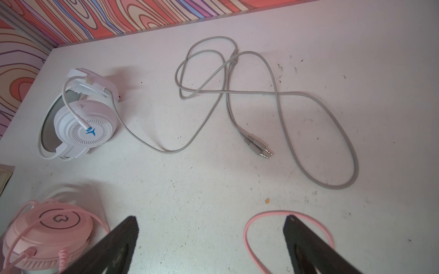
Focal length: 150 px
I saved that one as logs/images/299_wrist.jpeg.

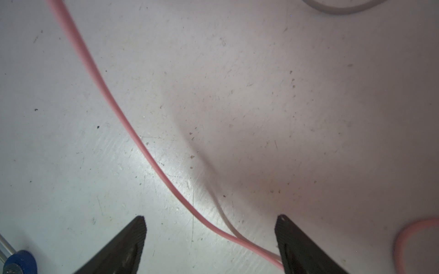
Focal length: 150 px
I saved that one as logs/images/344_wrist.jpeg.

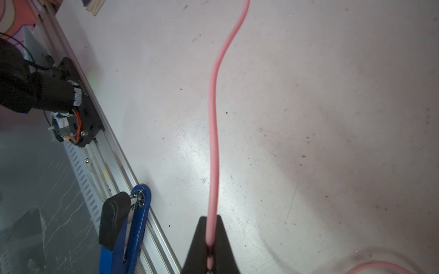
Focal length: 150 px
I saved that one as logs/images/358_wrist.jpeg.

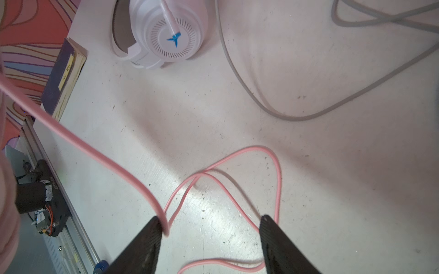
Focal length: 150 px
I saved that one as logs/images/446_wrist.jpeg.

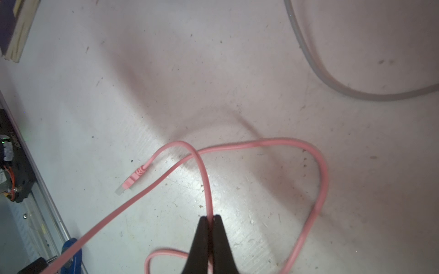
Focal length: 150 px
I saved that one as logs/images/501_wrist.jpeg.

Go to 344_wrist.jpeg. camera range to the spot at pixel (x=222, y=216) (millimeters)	140
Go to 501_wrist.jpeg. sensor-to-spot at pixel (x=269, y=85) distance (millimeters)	136
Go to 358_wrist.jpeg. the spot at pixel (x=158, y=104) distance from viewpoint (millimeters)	256
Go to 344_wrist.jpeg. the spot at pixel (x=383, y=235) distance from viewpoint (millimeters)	119
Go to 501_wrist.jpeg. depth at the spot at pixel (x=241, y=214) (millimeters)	145
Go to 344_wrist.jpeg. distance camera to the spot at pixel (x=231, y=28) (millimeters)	135
